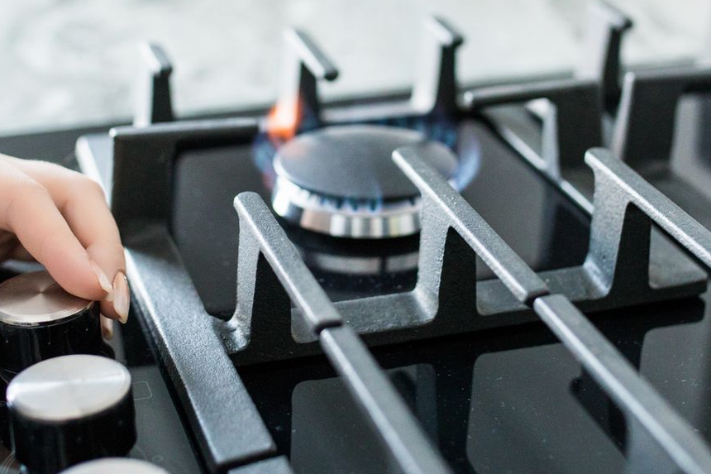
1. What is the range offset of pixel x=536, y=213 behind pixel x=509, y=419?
14.1cm
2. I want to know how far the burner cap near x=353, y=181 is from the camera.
76.9cm
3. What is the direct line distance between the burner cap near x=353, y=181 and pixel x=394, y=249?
3.2cm
